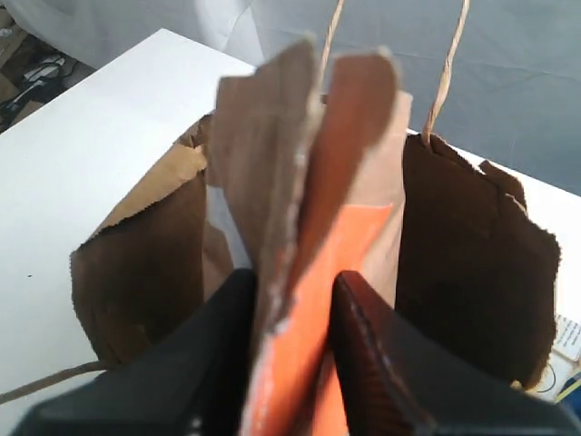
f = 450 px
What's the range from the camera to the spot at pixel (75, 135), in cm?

71.5 cm

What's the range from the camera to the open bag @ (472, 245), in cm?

21.4 cm

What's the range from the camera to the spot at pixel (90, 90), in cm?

79.1 cm

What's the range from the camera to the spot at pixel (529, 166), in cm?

98.0 cm

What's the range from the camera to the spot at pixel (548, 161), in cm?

94.3 cm

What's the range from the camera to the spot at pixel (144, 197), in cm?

21.5 cm

